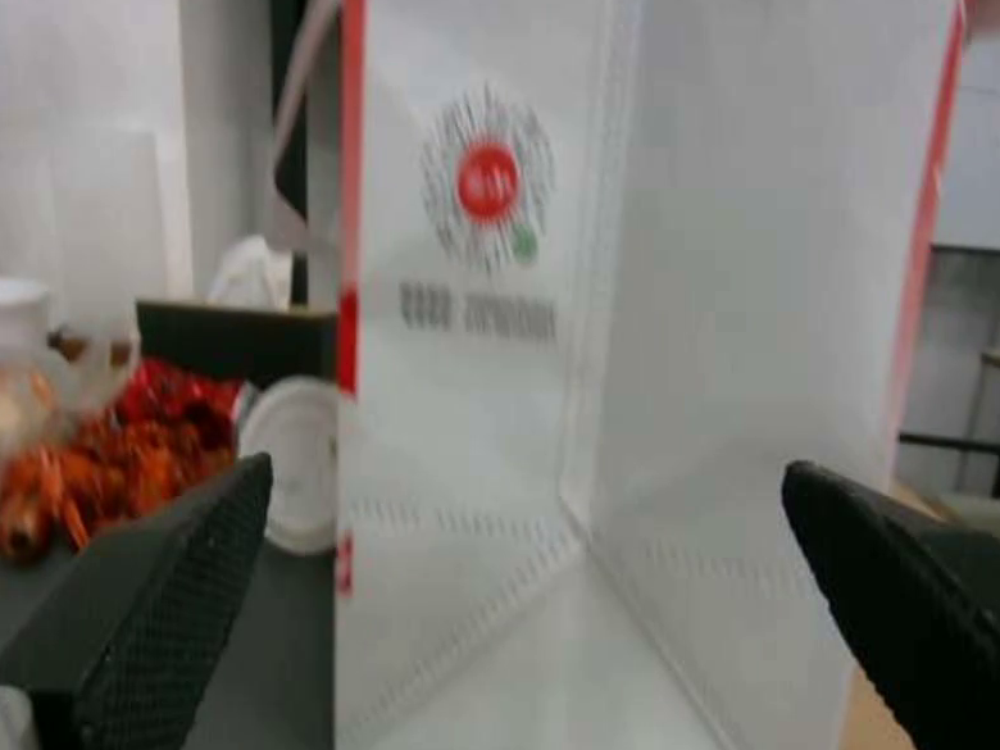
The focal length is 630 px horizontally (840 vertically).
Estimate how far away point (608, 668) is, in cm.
22.4
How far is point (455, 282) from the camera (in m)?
0.21
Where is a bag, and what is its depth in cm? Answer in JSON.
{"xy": [633, 267], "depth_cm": 19.7}
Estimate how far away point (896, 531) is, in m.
0.09
